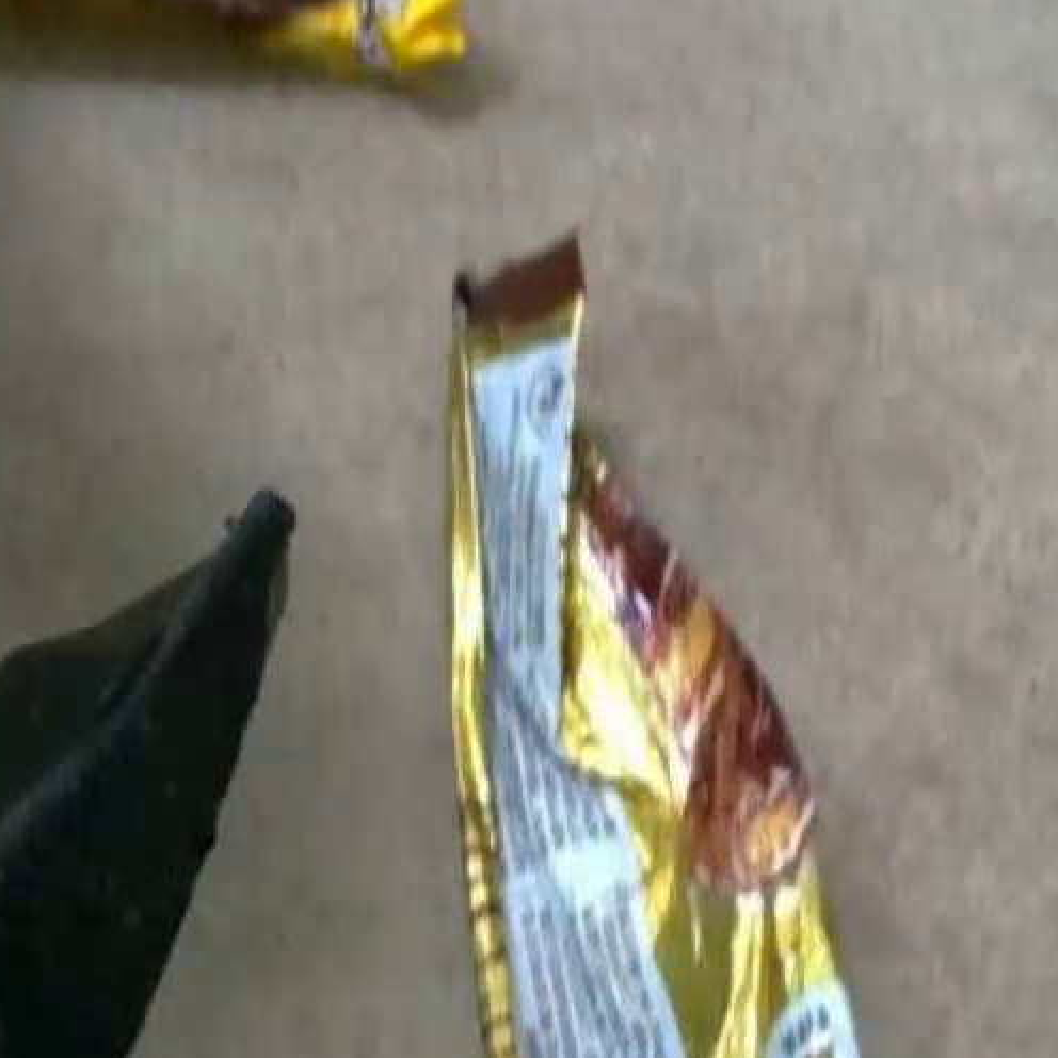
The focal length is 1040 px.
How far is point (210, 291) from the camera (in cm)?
28.1
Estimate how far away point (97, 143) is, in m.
0.301
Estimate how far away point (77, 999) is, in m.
0.081
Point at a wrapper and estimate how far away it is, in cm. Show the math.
Pixel: (634, 811)
Edge pixels: (457, 768), (785, 729)
Apparent size = √((785 - 457)² + (768 - 729)²) = 330 px
Real size ≈ 7.1 cm
Distance = focal length · real size / apparent size = 1040 · 7.1 / 330 = 22.4 cm
